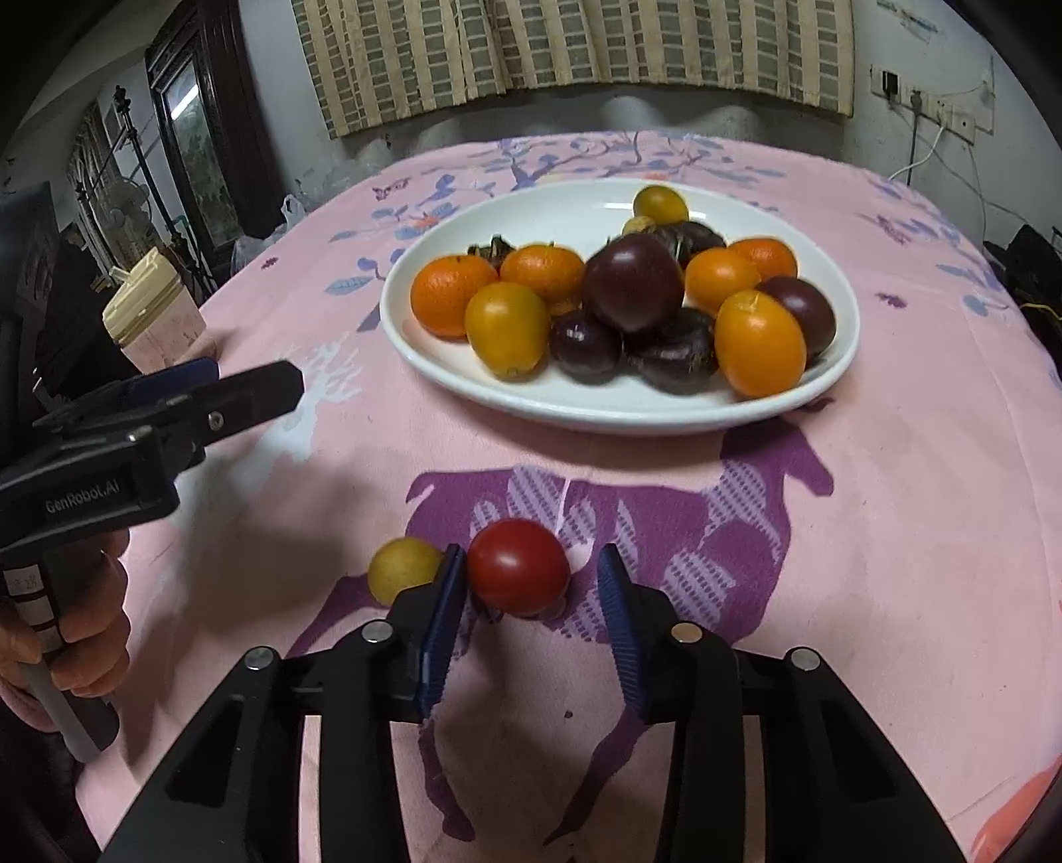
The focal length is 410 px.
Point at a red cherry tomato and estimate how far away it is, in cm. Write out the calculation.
Position in the image: (518, 564)
Edge pixels: (518, 519), (518, 615)
Span in pixels = 615 - 519 = 96 px
Physical span ≈ 2.8 cm
Depth = focal length × physical span / span in pixels = 410 × 2.8 / 96 = 12.0 cm
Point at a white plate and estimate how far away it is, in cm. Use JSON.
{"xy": [581, 214], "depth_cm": 26.8}
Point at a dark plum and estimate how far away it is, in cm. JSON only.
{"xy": [632, 283], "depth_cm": 13.1}
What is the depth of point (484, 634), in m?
0.122
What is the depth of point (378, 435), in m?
0.179
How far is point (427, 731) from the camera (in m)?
0.104
